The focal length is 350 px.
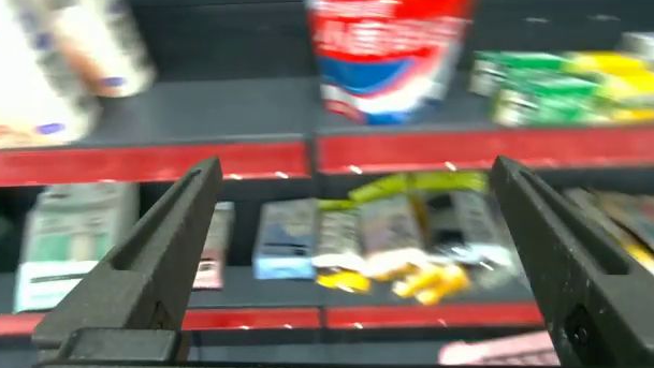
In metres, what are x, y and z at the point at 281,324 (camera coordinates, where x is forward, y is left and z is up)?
(0.703, 0.088, -0.278)

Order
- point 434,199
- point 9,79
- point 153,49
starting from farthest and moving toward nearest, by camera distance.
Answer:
1. point 434,199
2. point 153,49
3. point 9,79

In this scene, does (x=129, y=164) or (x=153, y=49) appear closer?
(x=129, y=164)

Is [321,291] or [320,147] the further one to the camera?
[321,291]

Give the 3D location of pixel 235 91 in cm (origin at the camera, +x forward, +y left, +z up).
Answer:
(46.8, 12.1, 12.3)

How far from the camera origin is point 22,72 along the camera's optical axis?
1.087 feet

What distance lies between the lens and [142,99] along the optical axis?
1.506 feet

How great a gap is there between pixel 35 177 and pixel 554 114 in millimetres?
579

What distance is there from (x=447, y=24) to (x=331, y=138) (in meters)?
0.158

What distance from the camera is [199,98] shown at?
458 mm

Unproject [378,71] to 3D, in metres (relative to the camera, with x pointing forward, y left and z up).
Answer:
(0.349, -0.051, 0.112)

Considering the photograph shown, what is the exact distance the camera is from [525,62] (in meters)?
0.406

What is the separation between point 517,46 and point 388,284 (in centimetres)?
50.4

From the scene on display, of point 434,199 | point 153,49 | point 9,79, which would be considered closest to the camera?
point 9,79

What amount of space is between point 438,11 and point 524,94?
0.124 m

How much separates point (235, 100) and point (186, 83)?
93 millimetres

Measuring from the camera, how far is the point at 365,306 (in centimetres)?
68.7

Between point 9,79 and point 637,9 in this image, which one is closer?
point 9,79

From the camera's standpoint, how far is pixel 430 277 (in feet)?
2.217

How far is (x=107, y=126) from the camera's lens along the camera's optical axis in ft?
1.363

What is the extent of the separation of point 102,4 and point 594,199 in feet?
3.401

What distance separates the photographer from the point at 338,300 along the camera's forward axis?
69.5 centimetres

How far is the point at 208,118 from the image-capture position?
42.1 cm
